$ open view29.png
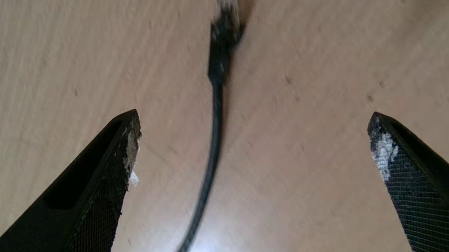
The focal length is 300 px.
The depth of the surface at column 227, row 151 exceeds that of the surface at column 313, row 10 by 1.2 in.
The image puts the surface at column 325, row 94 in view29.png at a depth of 5.9 in.
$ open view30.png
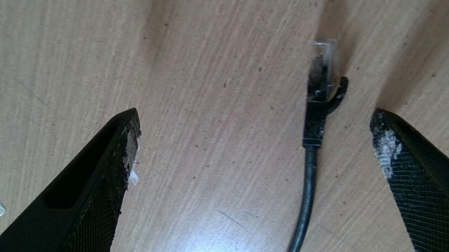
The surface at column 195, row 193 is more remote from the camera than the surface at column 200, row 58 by 1.0 in.
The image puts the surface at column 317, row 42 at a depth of 4.3 in.
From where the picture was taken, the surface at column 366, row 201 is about 5.2 in away.
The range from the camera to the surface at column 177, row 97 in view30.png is 5.0 in.
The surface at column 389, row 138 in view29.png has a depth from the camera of 4.0 in.
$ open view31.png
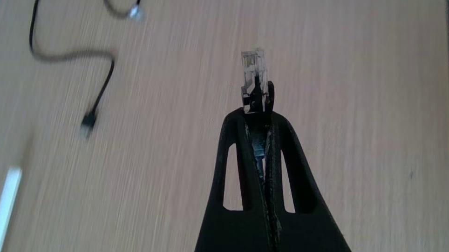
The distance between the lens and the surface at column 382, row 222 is 10.5 in.
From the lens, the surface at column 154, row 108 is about 13.4 in away.
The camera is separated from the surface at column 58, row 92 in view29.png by 6.9 in.
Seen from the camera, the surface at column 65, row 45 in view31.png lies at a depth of 15.3 in.
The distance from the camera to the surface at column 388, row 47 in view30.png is 4.2 in.
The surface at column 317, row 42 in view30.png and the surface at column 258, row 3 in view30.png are 1.0 in apart.
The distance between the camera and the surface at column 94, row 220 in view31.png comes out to 12.3 in.
